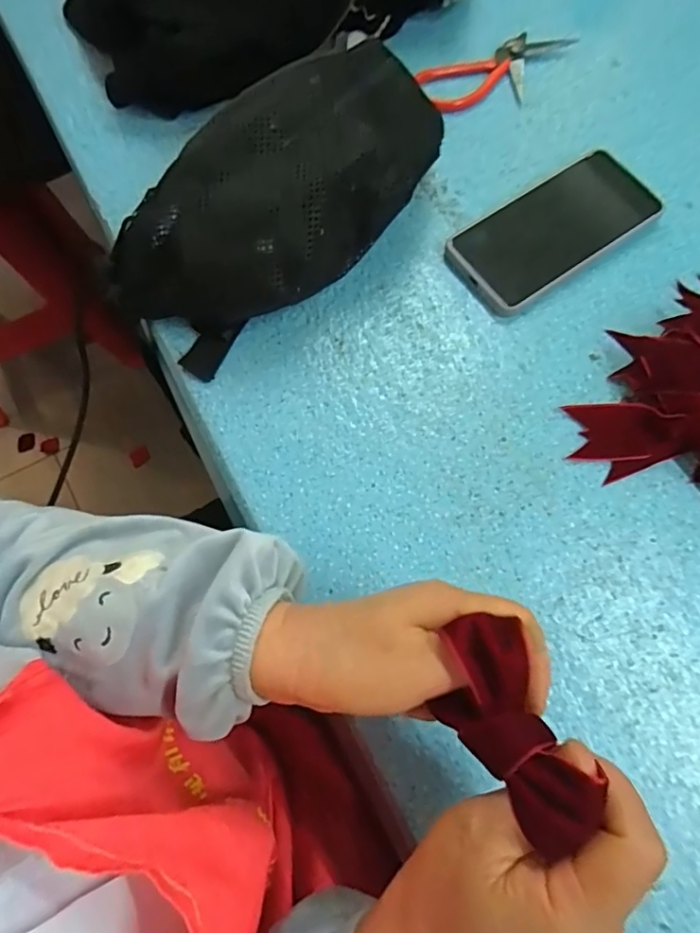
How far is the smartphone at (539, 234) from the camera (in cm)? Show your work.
Edge pixels: (468, 286), (632, 175)
True span across the line of sight ≈ 15.1 cm
Span in the image = √((632 - 468)² + (286 - 175)²) = 198 px
Focal length ≈ 540 px
Depth = focal length × true span / span in the image = 540 × 15.1 / 198 = 41.2 cm
